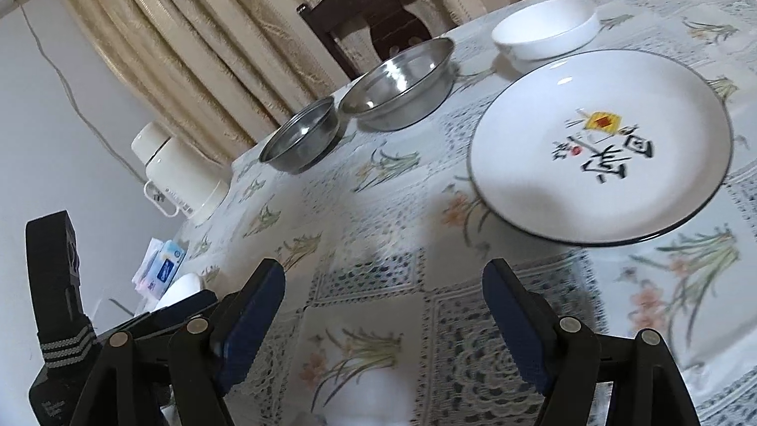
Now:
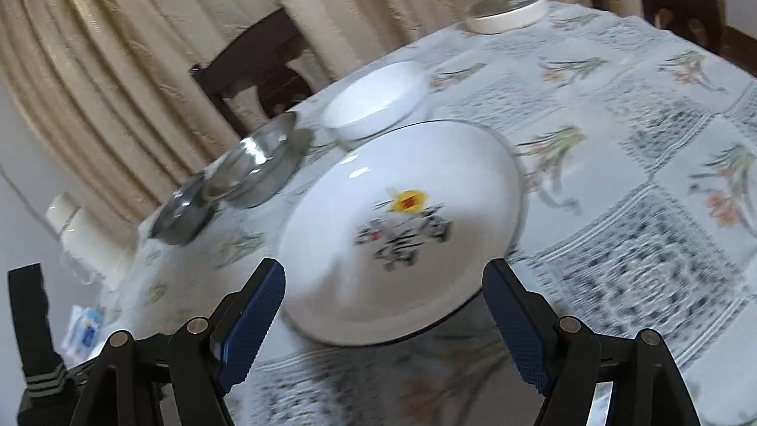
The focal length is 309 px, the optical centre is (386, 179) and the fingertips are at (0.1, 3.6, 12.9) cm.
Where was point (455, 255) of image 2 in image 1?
[665, 170]
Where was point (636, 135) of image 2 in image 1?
out of view
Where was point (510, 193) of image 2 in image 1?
[715, 121]
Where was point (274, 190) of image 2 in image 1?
[423, 114]
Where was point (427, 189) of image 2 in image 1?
[617, 112]
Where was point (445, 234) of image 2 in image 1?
[648, 151]
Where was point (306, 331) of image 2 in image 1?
[523, 228]
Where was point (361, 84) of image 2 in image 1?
[530, 11]
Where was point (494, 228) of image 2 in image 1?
[700, 150]
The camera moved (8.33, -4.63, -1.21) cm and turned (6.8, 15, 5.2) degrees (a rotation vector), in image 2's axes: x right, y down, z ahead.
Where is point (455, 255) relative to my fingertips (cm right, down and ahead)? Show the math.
Match in image 1: (665, 170)
Lens distortion: too large to triangulate
Depth by eye: about 17.5 cm
Right of the camera: about 4.1 cm
Down from the camera: about 4.5 cm
From the fingertips = (right, down, depth) - fingertips = (4.1, 4.5, 17.5) - (0.1, 3.6, 12.9) = (4.0, 0.9, 4.6) cm
Between the fingers? no
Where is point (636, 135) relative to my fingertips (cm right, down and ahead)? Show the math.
Match in image 1: out of view, so can't triangulate
Depth by eye: about 16.6 cm
Right of the camera: about 18.0 cm
Down from the camera: about -3.1 cm
From the fingertips = (right, down, depth) - fingertips = (18.0, -3.1, 16.6) - (0.1, 3.6, 12.9) = (17.9, -6.7, 3.7) cm
Between the fingers? no
